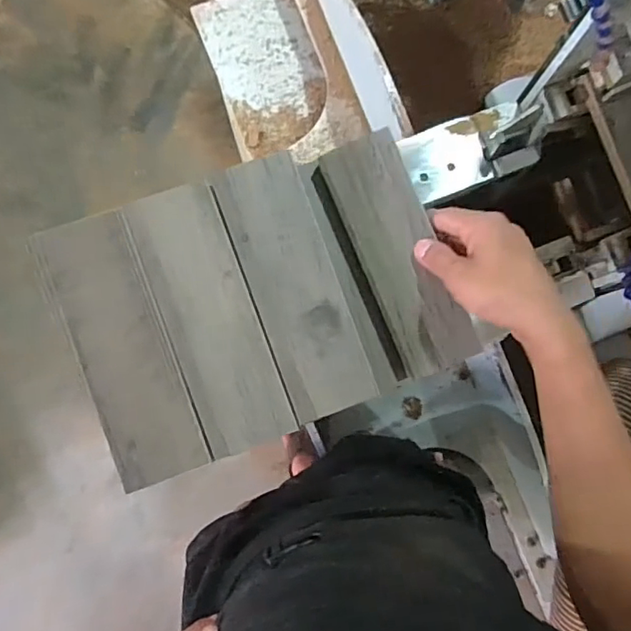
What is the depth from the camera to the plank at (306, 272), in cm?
42.8
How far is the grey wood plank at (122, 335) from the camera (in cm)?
40.7
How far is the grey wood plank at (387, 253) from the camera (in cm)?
46.4
